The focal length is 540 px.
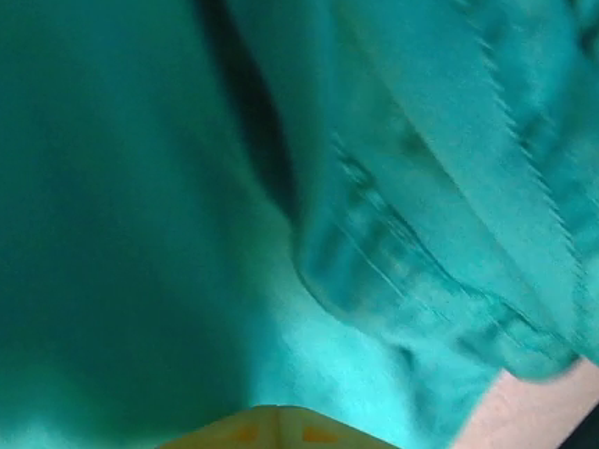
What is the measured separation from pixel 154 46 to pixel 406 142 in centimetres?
4.1

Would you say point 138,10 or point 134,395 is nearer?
point 138,10

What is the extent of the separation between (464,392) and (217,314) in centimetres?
13.0

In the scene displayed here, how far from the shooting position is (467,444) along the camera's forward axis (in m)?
0.35

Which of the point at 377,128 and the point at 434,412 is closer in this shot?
the point at 377,128

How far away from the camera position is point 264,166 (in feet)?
0.29

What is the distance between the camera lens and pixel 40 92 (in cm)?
6.2

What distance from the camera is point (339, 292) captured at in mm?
95

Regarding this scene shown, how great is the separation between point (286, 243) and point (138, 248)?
29 mm

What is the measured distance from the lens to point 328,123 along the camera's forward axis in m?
0.08

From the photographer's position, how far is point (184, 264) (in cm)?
8.5

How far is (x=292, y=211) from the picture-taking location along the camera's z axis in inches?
3.72

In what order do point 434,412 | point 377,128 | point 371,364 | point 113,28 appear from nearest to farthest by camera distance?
point 113,28 → point 377,128 → point 371,364 → point 434,412

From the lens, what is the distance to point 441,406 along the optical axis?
0.598ft

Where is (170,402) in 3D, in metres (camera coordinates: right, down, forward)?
(-0.023, 0.032, 0.095)

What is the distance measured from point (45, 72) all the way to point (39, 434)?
55mm

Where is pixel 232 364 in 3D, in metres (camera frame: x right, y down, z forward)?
(-0.013, 0.026, 0.100)

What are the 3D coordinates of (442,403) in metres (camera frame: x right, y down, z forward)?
(0.048, 0.060, 0.182)

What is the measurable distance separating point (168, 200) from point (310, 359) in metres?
0.05

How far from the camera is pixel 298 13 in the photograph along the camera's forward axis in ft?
0.23

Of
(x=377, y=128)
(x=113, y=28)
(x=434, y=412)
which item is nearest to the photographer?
(x=113, y=28)

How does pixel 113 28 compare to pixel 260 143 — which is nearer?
pixel 113 28

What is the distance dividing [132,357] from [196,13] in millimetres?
53
